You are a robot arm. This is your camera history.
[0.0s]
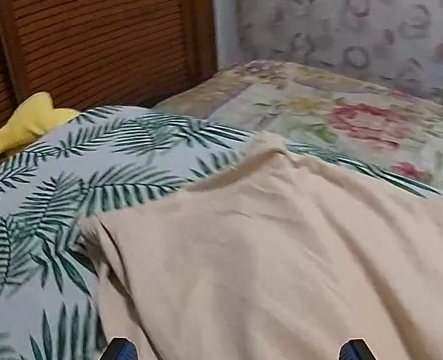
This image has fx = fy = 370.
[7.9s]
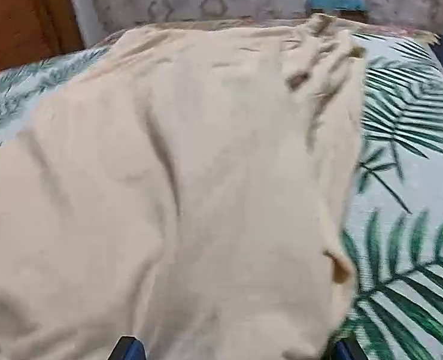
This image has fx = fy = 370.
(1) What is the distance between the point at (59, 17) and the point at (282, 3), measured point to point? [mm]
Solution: 1157 millimeters
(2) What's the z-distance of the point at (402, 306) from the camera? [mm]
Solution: 127 millimeters
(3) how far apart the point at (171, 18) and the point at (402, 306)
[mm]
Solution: 2216 millimeters
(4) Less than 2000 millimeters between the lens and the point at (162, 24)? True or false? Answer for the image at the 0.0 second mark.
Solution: True
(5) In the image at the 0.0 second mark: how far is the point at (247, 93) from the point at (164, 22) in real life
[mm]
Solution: 380 millimeters
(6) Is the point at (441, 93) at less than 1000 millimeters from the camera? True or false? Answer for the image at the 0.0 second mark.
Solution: False
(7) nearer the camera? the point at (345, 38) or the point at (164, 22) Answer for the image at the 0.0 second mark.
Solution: The point at (164, 22)
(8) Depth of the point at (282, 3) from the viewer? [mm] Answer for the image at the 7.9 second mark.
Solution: 1878 millimeters
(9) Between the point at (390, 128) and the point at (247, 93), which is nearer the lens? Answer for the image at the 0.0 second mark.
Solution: The point at (390, 128)
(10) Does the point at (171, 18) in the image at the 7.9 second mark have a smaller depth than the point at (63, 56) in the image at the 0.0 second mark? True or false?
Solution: False
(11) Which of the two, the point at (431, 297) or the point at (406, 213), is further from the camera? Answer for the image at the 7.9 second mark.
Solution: The point at (406, 213)
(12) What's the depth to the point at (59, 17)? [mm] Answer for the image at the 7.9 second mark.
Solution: 1324 millimeters
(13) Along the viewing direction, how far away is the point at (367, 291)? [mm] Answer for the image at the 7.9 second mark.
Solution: 135 millimeters
